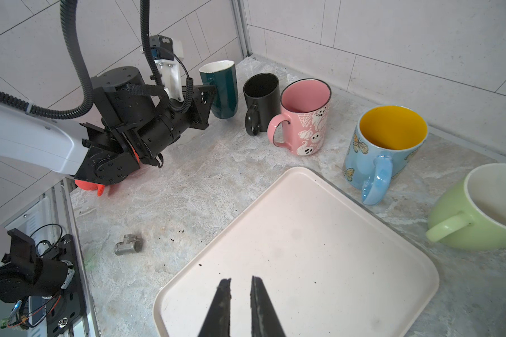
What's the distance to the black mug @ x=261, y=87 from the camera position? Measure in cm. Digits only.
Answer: 45.5
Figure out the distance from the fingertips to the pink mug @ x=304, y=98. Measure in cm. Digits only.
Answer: 37.1
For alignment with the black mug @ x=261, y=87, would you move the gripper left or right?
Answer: right
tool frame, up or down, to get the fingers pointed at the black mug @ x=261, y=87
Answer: up
